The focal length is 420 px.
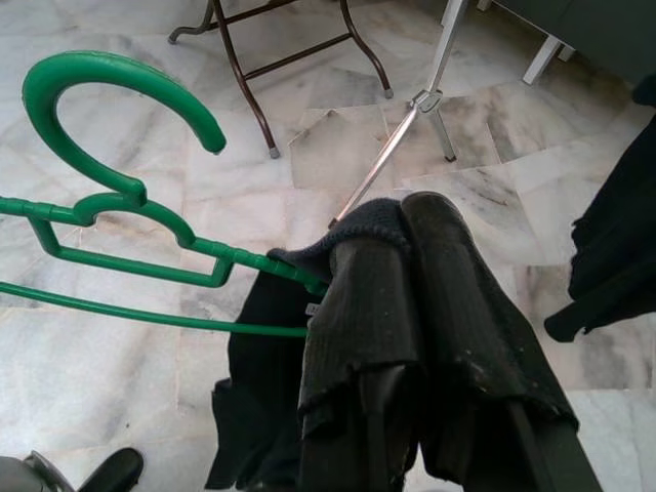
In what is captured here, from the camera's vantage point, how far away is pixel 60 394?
2.629 feet

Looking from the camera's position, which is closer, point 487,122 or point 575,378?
point 575,378

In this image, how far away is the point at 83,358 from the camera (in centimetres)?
83.8

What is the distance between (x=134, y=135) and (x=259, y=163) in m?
0.359

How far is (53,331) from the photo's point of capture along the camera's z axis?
33.81 inches

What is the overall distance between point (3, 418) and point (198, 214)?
0.554 m

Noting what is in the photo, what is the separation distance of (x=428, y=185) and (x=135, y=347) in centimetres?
83.9

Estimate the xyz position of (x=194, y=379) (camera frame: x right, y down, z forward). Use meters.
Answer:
(-0.276, 0.283, 0.840)

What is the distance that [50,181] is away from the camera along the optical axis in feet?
3.423

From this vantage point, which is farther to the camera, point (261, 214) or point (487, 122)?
point (487, 122)

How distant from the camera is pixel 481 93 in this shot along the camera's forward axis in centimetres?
140.3

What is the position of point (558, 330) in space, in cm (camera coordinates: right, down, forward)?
(48.2, 19.1, 87.5)

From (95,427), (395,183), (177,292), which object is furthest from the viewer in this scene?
(395,183)

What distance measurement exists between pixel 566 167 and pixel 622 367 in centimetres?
60.2

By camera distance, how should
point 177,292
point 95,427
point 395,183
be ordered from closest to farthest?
1. point 95,427
2. point 177,292
3. point 395,183

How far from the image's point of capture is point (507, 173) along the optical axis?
4.003ft

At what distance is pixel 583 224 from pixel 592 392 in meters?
0.370

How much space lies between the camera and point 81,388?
2.654ft

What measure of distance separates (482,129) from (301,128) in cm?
57.0

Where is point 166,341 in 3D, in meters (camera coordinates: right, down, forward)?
(-0.345, 0.214, 0.874)

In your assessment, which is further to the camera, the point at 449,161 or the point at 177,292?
the point at 449,161

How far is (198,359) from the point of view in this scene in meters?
0.862

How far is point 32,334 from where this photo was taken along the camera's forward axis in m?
0.852
